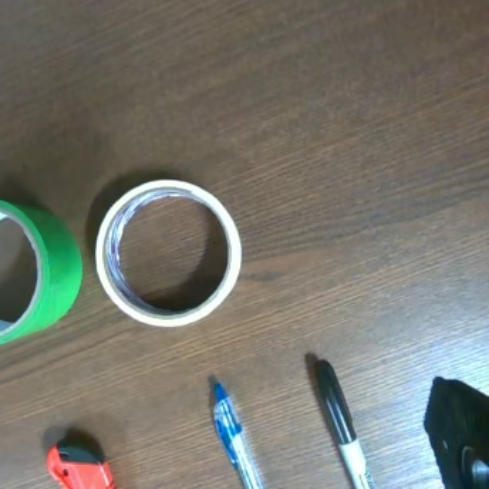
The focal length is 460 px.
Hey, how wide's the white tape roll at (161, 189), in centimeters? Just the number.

9.0

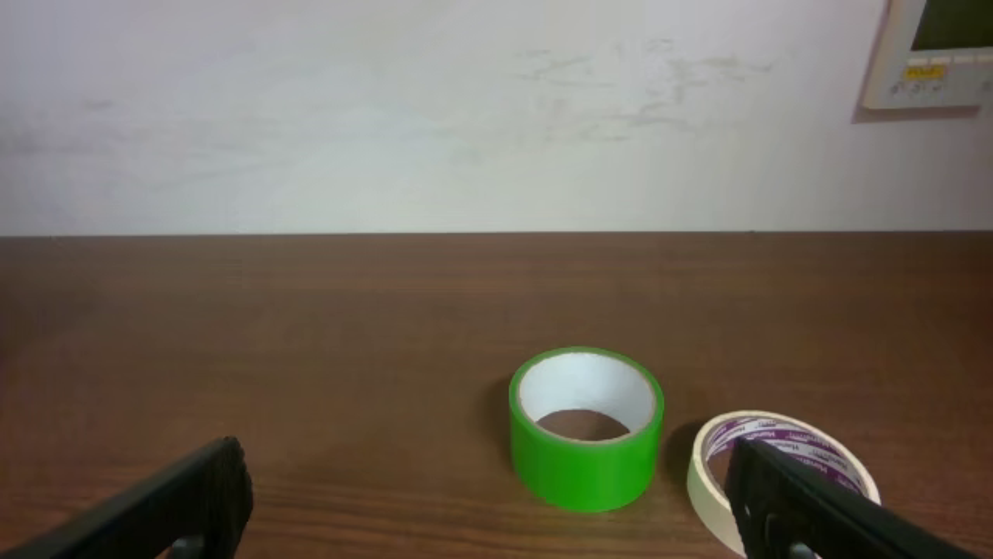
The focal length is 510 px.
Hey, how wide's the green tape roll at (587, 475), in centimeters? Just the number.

8.2

